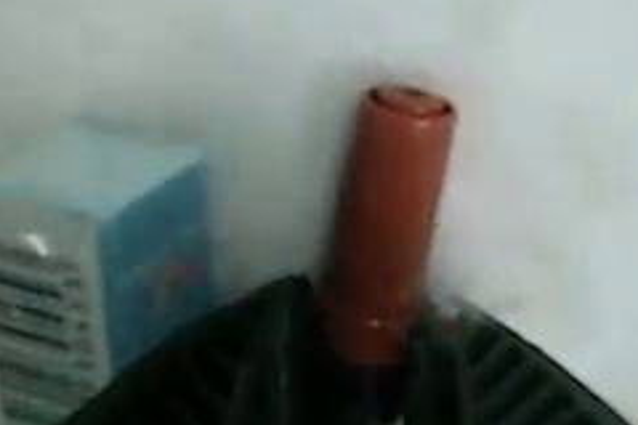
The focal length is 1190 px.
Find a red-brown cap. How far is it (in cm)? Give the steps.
Position in the image: (392, 195)
Edge pixels: (356, 366), (410, 89)
Span in the image = √((410 - 356)² + (366 - 89)²) = 282 px
True span ≈ 3.2 cm
Distance = focal length × true span / span in the image = 1190 × 3.2 / 282 = 13.5 cm
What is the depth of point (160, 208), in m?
0.132
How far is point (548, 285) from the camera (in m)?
0.144
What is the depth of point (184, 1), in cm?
13.4
